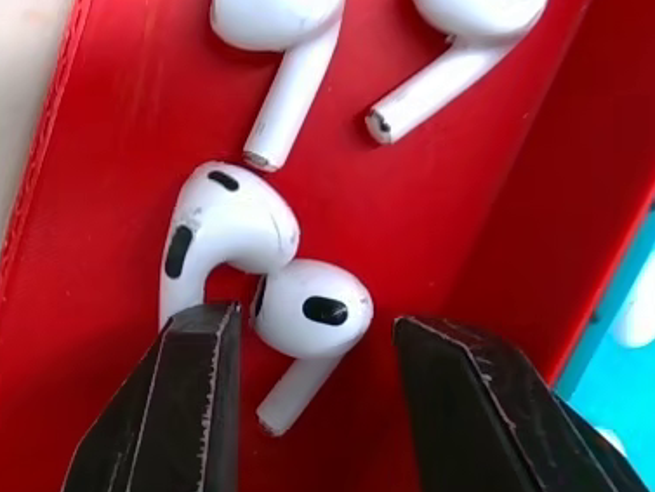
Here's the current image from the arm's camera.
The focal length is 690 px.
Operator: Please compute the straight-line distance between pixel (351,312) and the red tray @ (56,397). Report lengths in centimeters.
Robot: Around 4.8 cm.
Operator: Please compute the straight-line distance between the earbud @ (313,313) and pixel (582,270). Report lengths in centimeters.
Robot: Around 3.7 cm.
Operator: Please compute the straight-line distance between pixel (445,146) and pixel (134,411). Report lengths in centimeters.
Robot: Around 6.5 cm.
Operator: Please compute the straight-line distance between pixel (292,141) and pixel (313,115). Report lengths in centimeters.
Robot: Around 0.6 cm.
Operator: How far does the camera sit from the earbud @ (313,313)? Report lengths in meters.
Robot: The camera is 0.099 m from the earbud @ (313,313).
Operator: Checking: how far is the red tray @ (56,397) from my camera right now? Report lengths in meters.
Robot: It's about 0.104 m away.
